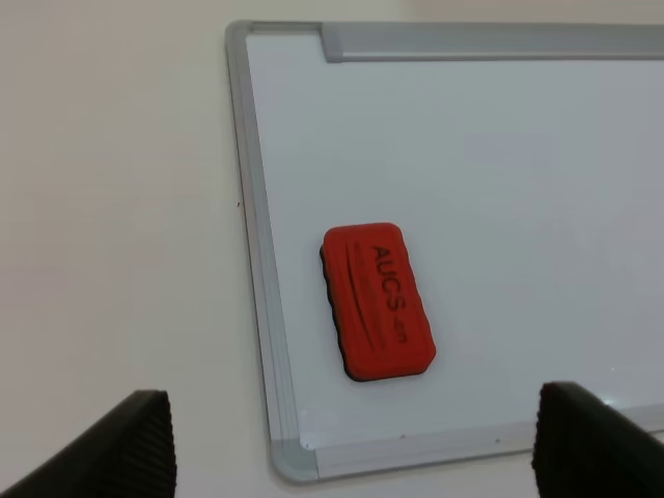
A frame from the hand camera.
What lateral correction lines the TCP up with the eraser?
right: 28 millimetres
